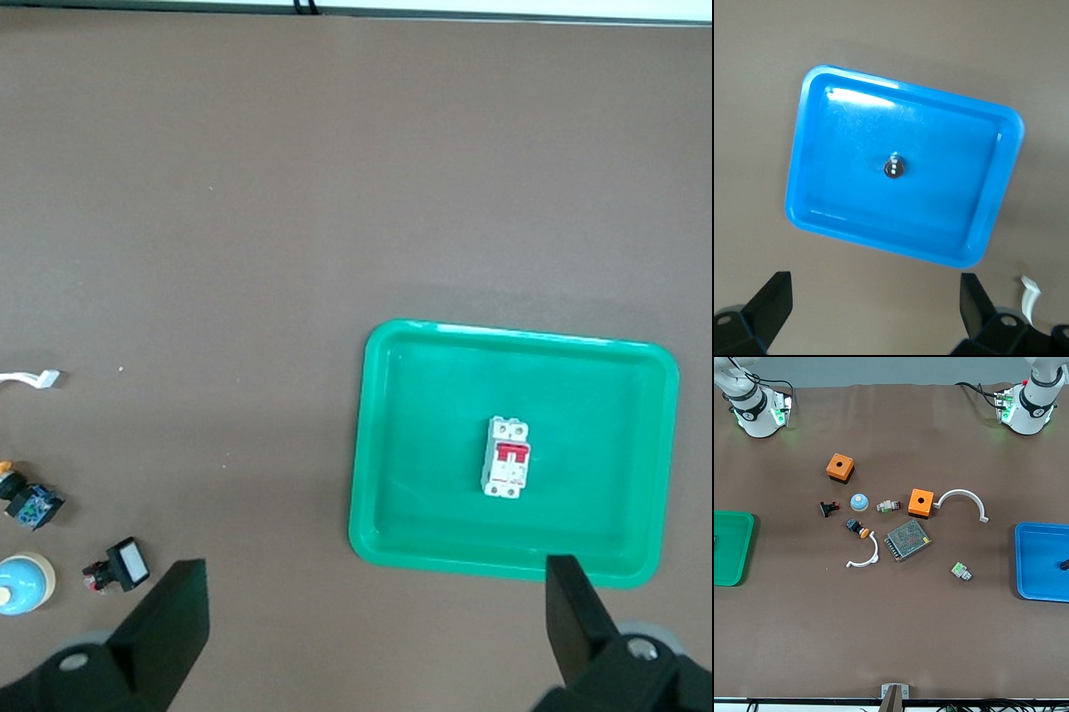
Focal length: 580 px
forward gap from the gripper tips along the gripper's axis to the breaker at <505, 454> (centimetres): 39.6
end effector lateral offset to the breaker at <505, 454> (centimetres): right 10.4
